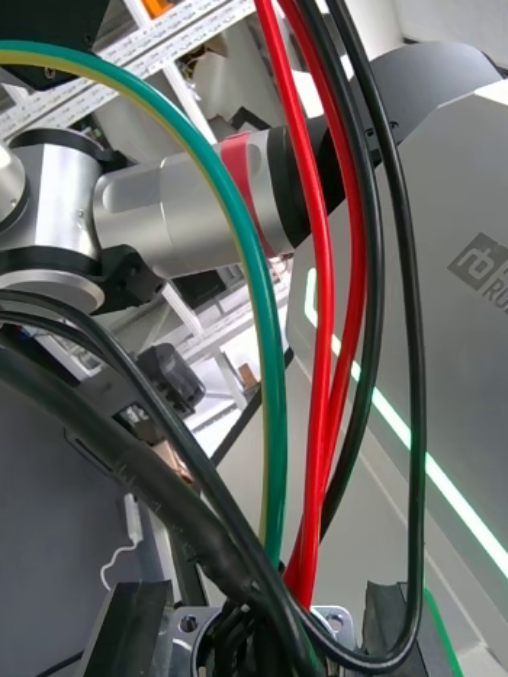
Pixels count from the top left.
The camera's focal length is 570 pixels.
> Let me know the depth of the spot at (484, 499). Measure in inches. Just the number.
6
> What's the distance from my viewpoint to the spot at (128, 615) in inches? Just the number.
4
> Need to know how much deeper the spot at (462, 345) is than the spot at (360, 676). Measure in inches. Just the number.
3
